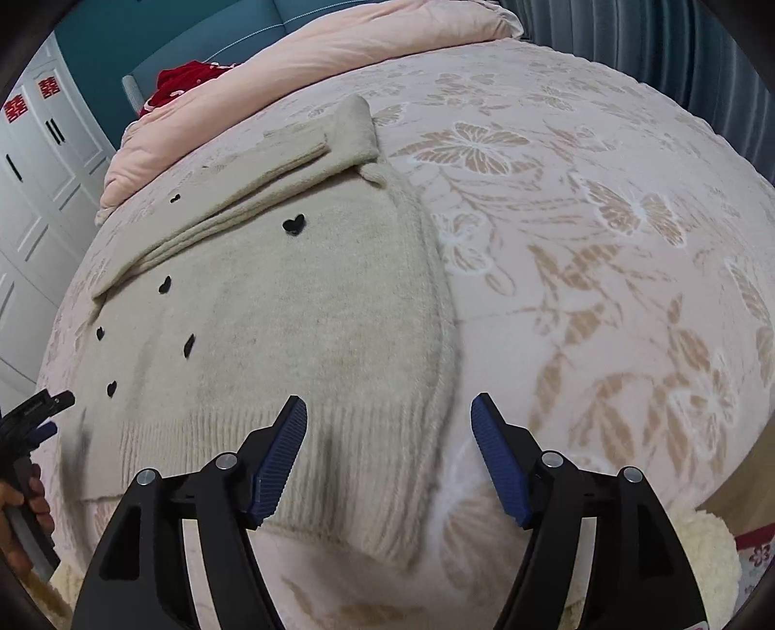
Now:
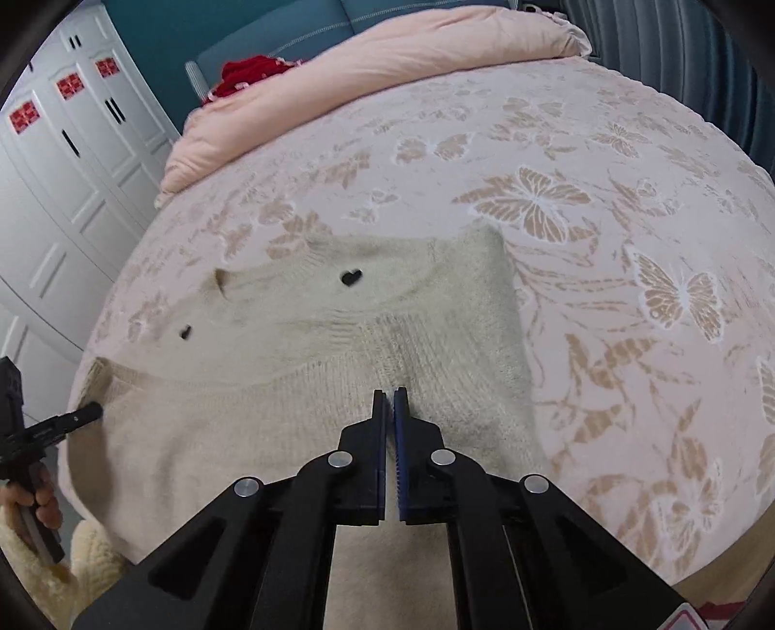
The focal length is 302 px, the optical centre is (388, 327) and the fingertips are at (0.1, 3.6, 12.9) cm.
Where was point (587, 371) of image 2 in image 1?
[559, 276]
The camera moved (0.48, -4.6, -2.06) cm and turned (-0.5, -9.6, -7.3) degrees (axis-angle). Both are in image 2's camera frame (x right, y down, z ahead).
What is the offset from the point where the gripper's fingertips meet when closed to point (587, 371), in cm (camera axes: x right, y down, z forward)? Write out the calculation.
Same point in image 1: (559, 276)
Lens distortion: too large to triangulate
Estimated depth ~ 16.2 cm
Right of the camera ~ 12.8 cm
Down from the camera ~ 2.9 cm
From the fingertips = (right, down, depth) - fingertips = (12.8, 2.9, 16.2) - (0.1, 3.6, 12.9) = (12.7, -0.7, 3.3) cm
Between the fingers? no
